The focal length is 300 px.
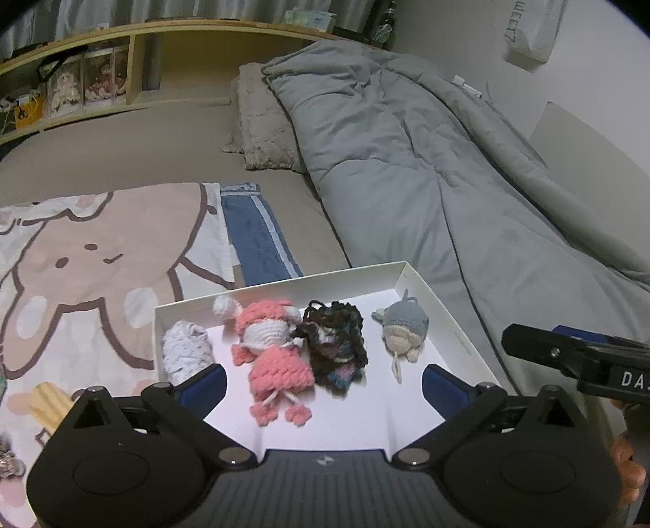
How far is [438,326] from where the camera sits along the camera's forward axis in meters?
0.358

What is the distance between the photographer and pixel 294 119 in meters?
0.559

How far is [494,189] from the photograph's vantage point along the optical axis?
1.503 ft

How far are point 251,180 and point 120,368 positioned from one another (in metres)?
0.463

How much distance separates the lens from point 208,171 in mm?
572

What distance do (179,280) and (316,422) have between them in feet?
0.762

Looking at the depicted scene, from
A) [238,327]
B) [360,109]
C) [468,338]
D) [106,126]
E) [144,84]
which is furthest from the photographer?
[144,84]

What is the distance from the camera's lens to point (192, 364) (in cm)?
24.5

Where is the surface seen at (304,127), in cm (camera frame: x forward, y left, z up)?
(53.8, 4.0, 33.8)

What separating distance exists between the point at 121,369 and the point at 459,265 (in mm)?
419

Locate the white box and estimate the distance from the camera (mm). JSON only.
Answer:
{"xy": [443, 309], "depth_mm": 348}

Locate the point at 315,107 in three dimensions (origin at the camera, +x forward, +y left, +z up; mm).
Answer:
(530, 19, 383)

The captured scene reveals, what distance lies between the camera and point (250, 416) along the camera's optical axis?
0.263 meters

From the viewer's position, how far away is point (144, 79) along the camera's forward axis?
2.589ft

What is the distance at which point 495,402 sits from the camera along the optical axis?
8.0cm

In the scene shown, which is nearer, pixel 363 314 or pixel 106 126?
pixel 363 314

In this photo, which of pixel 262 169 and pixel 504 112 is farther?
pixel 504 112

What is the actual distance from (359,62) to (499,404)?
762 millimetres
